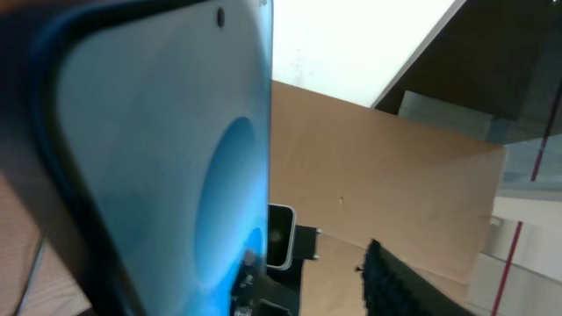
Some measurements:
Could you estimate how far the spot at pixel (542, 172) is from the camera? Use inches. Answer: 97.1 in.
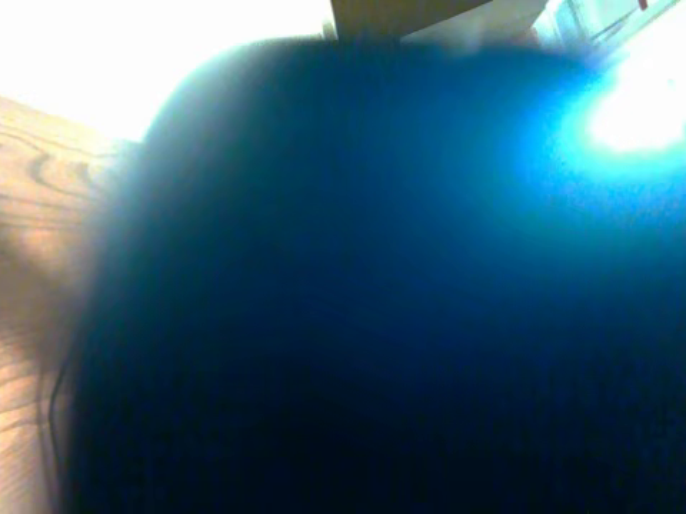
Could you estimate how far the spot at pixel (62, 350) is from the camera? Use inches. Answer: 18.0 in.
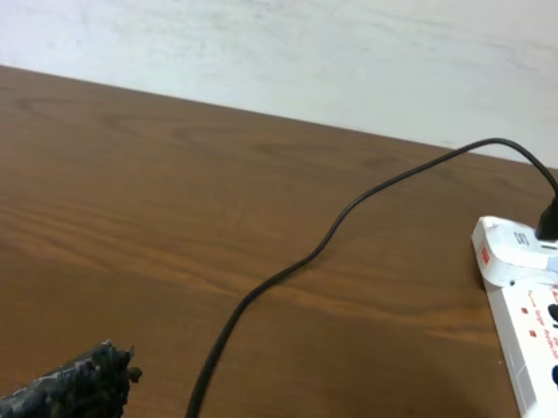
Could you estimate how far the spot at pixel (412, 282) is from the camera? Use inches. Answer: 13.9 in.
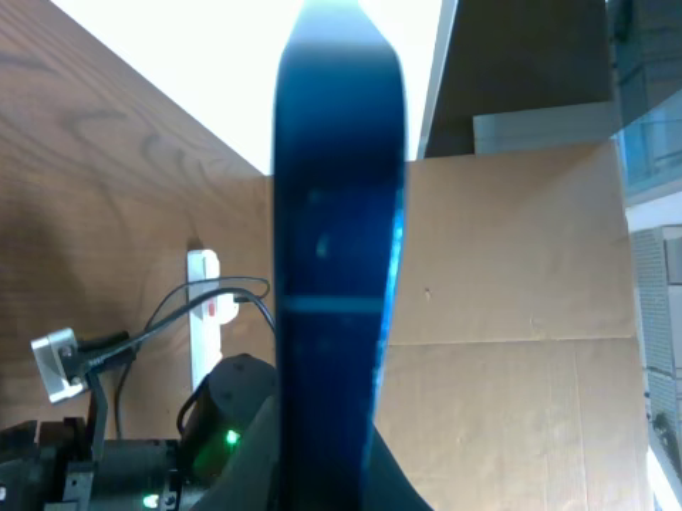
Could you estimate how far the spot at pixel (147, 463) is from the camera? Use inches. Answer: 10.9 in.
